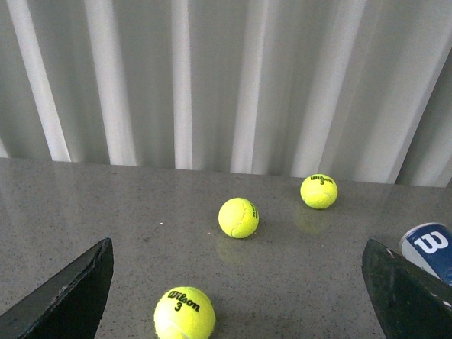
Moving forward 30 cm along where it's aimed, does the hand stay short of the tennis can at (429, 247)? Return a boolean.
false
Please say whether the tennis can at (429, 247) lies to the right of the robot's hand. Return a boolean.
true
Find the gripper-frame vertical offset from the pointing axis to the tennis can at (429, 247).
19.6 cm down
